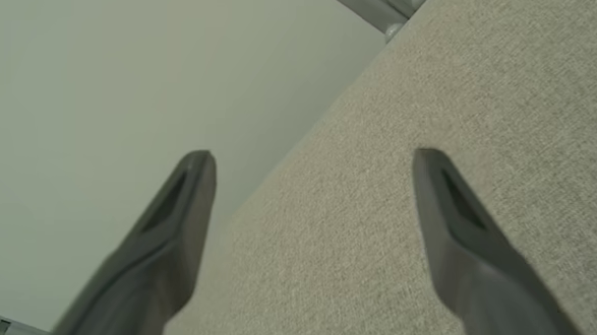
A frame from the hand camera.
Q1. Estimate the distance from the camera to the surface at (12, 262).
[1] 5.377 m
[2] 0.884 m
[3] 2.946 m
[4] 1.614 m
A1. 2

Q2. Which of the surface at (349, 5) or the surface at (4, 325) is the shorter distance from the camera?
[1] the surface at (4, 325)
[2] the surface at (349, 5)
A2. 2

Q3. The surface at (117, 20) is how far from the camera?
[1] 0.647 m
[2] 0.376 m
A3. 1

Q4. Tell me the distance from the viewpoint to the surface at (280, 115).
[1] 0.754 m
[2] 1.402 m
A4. 1

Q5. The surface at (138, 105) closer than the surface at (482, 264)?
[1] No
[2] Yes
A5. 1

